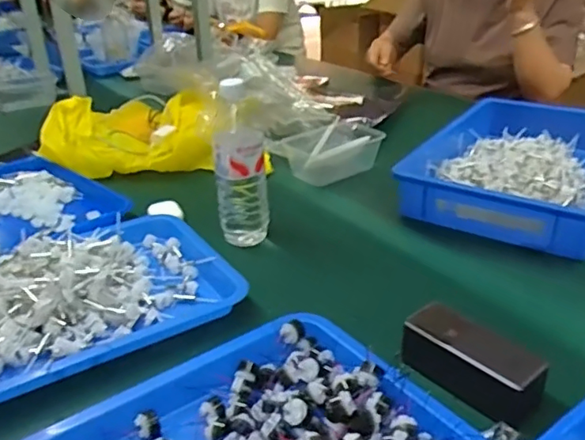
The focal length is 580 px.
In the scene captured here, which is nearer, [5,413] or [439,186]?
[5,413]

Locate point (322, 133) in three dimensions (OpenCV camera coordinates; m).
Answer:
(0.056, -0.163, 1.090)

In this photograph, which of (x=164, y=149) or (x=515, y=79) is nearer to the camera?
(x=164, y=149)

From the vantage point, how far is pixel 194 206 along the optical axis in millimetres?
921

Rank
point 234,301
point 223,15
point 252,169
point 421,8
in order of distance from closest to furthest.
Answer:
point 234,301, point 252,169, point 421,8, point 223,15

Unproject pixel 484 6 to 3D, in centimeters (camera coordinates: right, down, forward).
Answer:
(51.0, -56.7, 153.7)

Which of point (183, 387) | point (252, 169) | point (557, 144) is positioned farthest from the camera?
point (557, 144)

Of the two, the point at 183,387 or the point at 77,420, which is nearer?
the point at 77,420

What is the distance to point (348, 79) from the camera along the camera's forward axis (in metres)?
1.734

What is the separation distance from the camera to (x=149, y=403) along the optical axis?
20.87 inches

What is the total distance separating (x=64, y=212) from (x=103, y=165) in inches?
7.40

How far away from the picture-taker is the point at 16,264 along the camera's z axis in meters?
0.663

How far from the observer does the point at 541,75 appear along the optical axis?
54.19 inches

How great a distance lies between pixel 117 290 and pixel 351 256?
0.343 meters

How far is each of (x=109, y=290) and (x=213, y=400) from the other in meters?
0.220

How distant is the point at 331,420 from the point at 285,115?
30.38 inches

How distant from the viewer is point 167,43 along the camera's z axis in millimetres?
1496

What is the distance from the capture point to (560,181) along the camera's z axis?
2.866 ft

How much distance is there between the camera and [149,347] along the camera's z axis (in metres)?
0.626

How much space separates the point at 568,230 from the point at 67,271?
61.9 cm

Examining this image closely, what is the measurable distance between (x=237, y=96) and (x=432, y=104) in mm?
593

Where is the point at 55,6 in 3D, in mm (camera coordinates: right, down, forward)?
(-558, -502, 1361)

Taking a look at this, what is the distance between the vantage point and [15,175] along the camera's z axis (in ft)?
3.431
